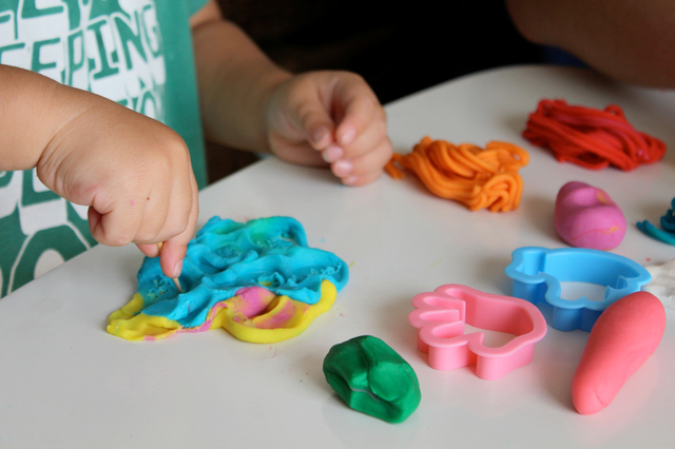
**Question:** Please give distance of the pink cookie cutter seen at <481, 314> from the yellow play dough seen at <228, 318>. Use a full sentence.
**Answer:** The distance from the pink cookie cutter seen at <481, 314> to the yellow play dough seen at <228, 318> is 11.3 cm.

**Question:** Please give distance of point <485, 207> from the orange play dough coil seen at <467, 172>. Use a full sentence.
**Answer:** The distance from point <485, 207> to the orange play dough coil seen at <467, 172> is 2.6 cm.

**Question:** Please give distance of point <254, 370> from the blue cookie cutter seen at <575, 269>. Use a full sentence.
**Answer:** The distance from point <254, 370> to the blue cookie cutter seen at <575, 269> is 16.6 cm.

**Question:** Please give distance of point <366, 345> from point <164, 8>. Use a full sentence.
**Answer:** The distance from point <366, 345> to point <164, 8> is 36.7 cm.

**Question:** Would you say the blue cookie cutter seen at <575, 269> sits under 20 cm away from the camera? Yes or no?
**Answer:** No.

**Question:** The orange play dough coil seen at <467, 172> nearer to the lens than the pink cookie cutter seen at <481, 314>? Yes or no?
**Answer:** No.

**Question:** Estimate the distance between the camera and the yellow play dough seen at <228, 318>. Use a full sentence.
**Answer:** From the look of it, the yellow play dough seen at <228, 318> is 39.5 cm from the camera.

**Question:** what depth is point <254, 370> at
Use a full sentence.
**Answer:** Point <254, 370> appears at a camera distance of 37.4 cm.

